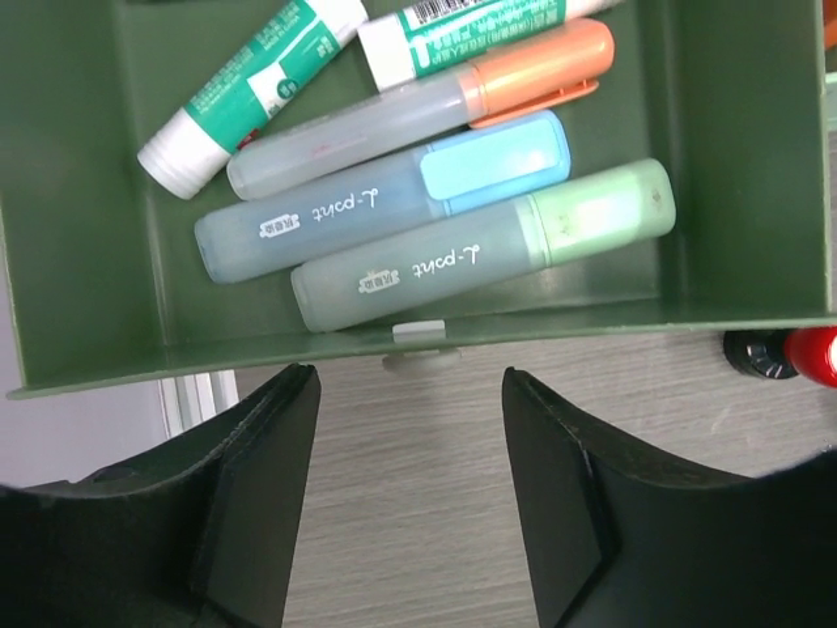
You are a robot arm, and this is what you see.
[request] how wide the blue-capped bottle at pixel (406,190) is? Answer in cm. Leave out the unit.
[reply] 2.2
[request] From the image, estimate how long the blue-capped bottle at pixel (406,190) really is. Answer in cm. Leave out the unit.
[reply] 11.7
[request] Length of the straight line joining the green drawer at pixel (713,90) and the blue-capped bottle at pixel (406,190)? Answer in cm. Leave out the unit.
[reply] 9.0
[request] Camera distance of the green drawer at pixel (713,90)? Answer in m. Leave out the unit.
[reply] 0.140
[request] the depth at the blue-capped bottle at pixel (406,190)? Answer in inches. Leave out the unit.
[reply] 6.1
